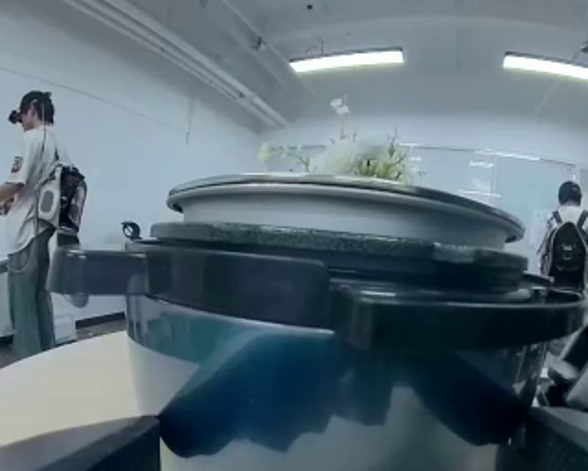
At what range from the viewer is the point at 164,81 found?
304.5 centimetres

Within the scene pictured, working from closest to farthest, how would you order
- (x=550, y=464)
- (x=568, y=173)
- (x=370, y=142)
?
(x=550, y=464), (x=370, y=142), (x=568, y=173)

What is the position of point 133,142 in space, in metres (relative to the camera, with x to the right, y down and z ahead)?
(-1.677, -0.989, 2.823)

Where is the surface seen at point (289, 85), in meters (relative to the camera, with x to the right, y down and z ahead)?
(-0.137, -2.341, 4.267)

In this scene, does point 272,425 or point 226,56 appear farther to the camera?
point 226,56

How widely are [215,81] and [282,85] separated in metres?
1.403

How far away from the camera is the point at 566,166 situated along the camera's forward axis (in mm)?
2512

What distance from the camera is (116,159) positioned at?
105.66 inches

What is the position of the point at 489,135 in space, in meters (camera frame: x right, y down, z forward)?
(2.446, -1.431, 3.023)

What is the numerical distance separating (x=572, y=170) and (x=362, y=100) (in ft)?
9.914

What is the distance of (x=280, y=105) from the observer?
443.6 cm

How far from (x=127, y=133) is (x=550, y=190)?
4.882 m

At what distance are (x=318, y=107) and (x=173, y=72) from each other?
204.0 cm

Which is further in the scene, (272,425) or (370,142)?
(370,142)

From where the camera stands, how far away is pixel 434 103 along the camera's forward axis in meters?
3.361

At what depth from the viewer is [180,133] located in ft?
10.959

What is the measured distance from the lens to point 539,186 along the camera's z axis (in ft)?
8.807

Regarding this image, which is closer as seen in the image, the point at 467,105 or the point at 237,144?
the point at 467,105

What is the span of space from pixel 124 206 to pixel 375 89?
3469mm

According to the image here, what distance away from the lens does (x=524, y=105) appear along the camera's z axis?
2.785 m

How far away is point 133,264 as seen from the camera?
110 millimetres

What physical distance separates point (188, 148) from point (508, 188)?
4008 millimetres

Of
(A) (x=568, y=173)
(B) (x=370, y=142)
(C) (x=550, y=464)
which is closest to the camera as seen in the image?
(C) (x=550, y=464)
